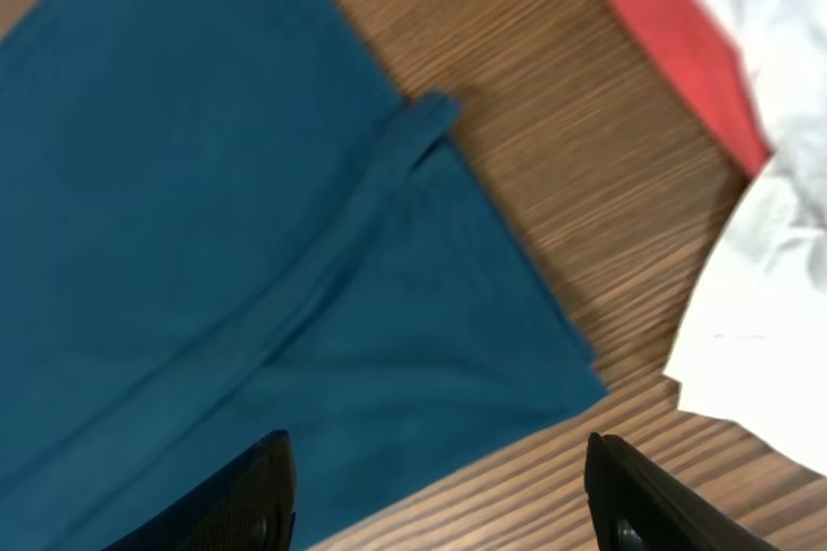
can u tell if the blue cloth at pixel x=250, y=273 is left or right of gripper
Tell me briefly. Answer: Easy: left.
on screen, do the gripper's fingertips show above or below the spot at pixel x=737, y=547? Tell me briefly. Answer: In the picture, the gripper's fingertips are above the spot at pixel x=737, y=547.
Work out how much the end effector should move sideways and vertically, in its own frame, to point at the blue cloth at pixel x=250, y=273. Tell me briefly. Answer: Shift 11.1 centimeters to the left and 4.1 centimeters down.
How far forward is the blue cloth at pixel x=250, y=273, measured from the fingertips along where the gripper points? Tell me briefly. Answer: About 17.4 centimeters.
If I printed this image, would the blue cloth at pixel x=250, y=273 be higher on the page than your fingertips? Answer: Yes.
